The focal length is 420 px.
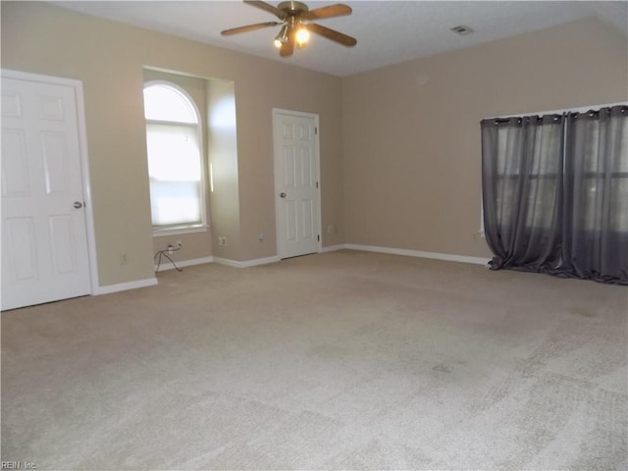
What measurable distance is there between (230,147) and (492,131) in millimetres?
3359

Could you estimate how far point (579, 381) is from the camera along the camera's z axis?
232 centimetres

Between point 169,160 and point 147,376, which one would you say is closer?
point 147,376

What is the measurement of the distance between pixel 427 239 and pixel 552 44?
111 inches

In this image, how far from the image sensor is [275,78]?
5938 millimetres

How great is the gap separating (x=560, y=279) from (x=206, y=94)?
5054 millimetres

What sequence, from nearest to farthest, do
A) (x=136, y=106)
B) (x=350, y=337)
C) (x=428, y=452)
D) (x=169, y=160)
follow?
(x=428, y=452) → (x=350, y=337) → (x=136, y=106) → (x=169, y=160)

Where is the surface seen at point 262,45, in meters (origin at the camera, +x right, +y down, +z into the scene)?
(-0.64, -2.37, 5.25)

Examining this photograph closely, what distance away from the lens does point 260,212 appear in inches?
232

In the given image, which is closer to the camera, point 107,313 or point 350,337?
point 350,337

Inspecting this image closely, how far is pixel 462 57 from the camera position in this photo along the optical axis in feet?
18.0

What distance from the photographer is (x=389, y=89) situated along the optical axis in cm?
633

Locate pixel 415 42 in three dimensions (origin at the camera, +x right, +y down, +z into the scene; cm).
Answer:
(126, -239, 520)

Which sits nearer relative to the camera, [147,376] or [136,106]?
[147,376]

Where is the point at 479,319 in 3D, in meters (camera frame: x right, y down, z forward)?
(1.33, 0.68, 3.39)

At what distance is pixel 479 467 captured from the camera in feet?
5.39

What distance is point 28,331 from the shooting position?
3314mm

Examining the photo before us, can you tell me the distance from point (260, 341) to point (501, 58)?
4.53 metres

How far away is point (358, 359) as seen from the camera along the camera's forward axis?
2.66m

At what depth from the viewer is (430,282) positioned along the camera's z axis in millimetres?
4664

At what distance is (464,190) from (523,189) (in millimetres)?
849

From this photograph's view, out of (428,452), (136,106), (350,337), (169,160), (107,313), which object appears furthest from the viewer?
(169,160)

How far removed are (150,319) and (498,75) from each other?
4.85m
